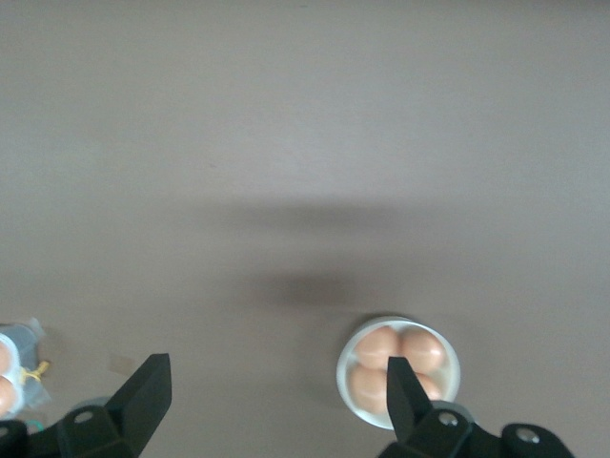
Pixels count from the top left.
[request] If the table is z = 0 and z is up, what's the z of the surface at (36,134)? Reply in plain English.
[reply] It's 0.0 centimetres up.
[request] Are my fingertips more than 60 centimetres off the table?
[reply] no
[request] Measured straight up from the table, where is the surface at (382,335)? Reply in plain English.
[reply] It's 4.4 centimetres up.
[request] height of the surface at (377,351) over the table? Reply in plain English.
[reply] It's 5.1 centimetres up.
